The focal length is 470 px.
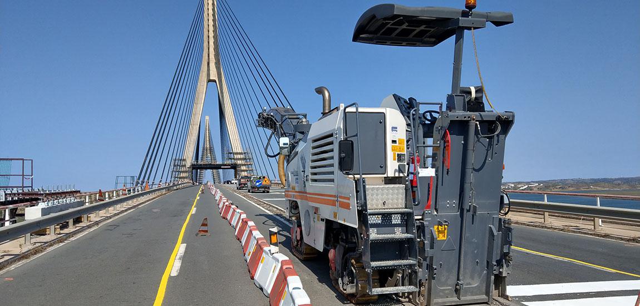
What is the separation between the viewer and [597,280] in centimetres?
819

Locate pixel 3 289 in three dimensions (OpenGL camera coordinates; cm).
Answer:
(-526, -226, -788)

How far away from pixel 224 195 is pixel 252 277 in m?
34.5

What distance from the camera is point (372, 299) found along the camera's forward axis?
6.85m

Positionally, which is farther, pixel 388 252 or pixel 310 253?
pixel 310 253

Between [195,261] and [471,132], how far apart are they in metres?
6.65

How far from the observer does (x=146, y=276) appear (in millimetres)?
8750

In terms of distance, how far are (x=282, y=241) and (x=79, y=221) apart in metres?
9.73

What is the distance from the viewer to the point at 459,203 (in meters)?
6.59

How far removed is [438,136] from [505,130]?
957 millimetres

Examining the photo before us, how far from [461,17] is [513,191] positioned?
1259 centimetres

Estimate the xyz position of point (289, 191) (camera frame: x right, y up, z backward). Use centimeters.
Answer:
(-71, -89, -1108)

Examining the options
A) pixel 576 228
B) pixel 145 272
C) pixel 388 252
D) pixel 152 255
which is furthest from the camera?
pixel 576 228

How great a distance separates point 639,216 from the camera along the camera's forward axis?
40.8 ft

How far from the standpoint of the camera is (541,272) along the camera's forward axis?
29.3ft

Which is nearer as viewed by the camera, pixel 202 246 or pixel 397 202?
pixel 397 202

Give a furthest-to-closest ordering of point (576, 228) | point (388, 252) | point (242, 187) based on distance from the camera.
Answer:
point (242, 187) → point (576, 228) → point (388, 252)

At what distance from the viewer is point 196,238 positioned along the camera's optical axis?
1374 cm

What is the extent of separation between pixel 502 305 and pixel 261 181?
42.4 meters

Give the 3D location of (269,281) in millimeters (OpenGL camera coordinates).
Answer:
(-770, -1971, -7242)

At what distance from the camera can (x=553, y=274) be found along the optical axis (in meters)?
8.76

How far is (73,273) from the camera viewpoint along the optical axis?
914 centimetres

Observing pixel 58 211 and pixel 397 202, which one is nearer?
pixel 397 202
